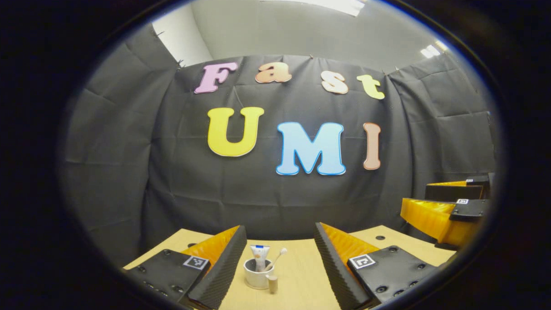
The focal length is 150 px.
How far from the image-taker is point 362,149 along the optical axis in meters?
0.79

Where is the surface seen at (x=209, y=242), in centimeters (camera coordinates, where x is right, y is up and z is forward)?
(-5.7, -8.4, 9.4)

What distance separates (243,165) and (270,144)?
0.676 ft

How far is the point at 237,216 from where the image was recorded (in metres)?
0.75

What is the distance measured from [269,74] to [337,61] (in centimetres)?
64.2

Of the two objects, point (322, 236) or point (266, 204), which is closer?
point (322, 236)

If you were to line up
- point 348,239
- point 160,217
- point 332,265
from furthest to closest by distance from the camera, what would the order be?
point 160,217, point 348,239, point 332,265

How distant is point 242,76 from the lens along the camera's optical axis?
34.38 inches

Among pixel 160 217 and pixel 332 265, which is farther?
pixel 160 217

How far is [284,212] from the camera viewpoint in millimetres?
775

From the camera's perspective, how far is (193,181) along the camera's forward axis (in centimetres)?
76.3

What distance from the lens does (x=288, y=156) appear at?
31.69 inches

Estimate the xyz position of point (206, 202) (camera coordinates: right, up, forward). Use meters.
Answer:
(-0.413, -0.317, 0.751)

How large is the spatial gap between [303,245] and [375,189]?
1.824 ft

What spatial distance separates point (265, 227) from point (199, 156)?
621mm

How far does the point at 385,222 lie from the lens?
0.62m

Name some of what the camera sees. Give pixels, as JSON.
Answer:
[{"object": "white cup", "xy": [257, 276]}, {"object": "desk", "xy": [299, 284]}]

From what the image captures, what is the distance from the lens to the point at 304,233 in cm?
75.9
